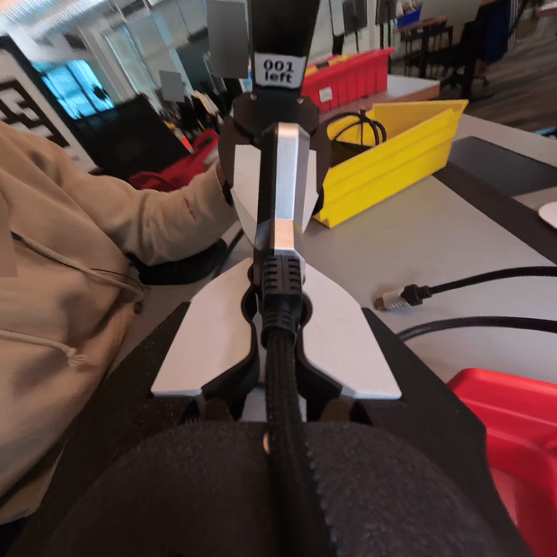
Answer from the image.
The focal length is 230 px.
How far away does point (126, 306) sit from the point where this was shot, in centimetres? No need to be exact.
I'd say 41 cm.

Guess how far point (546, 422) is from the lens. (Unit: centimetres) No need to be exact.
Roughly 11 cm from the viewpoint.

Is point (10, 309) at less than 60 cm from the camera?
Yes

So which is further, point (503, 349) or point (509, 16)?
Point (509, 16), it's more distant.

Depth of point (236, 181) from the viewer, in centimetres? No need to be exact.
Roughly 18 cm.

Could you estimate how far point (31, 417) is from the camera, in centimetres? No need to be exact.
Its depth is about 24 cm.

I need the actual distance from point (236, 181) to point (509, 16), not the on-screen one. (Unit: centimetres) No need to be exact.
roughly 401 cm

